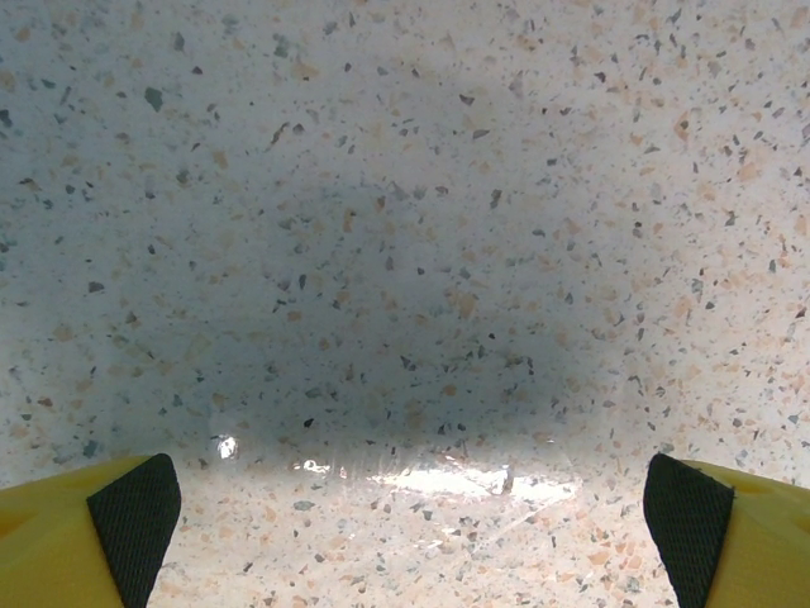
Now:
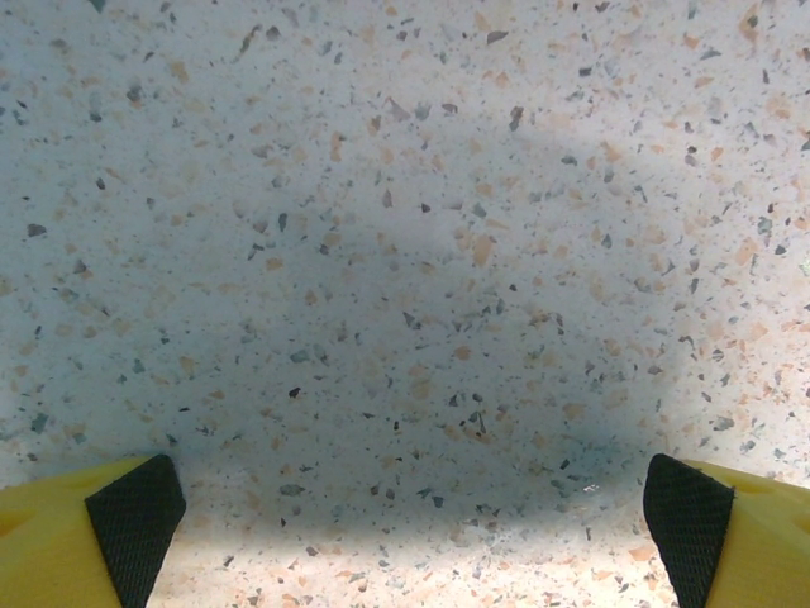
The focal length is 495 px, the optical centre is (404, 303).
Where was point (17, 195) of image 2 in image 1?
[81, 258]
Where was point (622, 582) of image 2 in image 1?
[582, 583]
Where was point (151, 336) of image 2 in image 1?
[188, 375]
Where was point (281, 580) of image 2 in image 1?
[292, 584]
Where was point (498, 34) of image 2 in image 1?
[481, 132]
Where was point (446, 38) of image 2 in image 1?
[439, 135]
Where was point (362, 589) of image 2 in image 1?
[361, 591]
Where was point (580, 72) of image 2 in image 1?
[548, 162]
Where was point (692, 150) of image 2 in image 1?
[638, 224]
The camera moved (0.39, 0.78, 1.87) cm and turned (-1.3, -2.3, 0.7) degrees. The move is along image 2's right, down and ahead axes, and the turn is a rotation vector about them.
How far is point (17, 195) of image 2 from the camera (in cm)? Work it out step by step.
Match in image 1: (81, 258)
Lens distortion: small
With the camera's turn undone = (81, 258) rotated by (1.3, 2.3, -0.7) degrees = (107, 252)
Shift in x = 107 − 17 = 90 px
Pixels from centre = 107 − 404 = -297 px
Depth = (focal length × move right − pixels from centre × move ahead) ÷ shift = (495 × 0.39 − (-297) × 1.87) ÷ 90 = (193.05 − (-555.39)) ÷ 90 = 748.44 ÷ 90 = 8.3 cm
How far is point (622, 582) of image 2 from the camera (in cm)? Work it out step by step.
Match in image 1: (582, 583)
Lens distortion: small
With the camera's turn undone = (582, 583) rotated by (1.3, 2.3, -0.7) degrees = (606, 570)
Shift in x = 606 − 622 = -16 px
Pixels from centre = 606 − 404 = 202 px
Depth = (focal length × move right − pixels from centre × move ahead) ÷ shift = (495 × 0.39 − 202 × 1.87) ÷ (-16) = (193.05 − 377.74) ÷ (-16) = -184.69 ÷ (-16) = 11.5 cm
